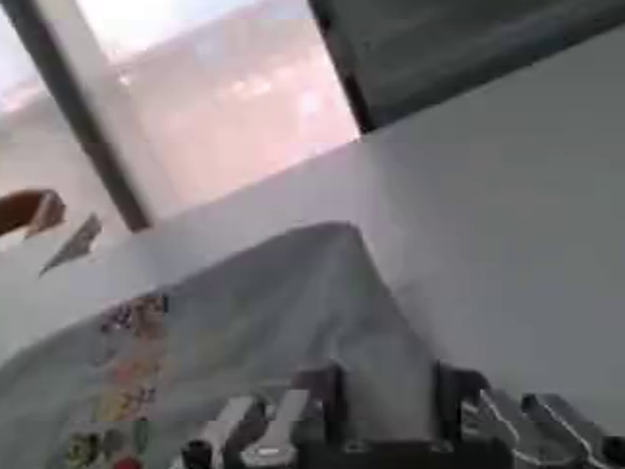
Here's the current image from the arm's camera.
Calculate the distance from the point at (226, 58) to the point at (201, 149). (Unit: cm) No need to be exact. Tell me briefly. The distance separating the point at (226, 58) and the point at (201, 149) is roughly 25 cm.
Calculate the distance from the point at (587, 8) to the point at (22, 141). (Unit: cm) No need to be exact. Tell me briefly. The distance separating the point at (587, 8) and the point at (22, 141) is roughly 145 cm.
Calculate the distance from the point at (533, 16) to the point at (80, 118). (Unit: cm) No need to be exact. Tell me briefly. The distance separating the point at (533, 16) and the point at (80, 118) is roughly 119 cm.
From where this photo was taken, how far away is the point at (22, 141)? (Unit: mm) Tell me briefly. The camera sees the point at (22, 141) at a depth of 1758 mm.
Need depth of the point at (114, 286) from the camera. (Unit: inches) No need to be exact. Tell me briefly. Along the camera's viewing axis, the point at (114, 286) is 20 in out.
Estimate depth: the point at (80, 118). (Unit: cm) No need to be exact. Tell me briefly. From the lens, the point at (80, 118) is about 171 cm away.
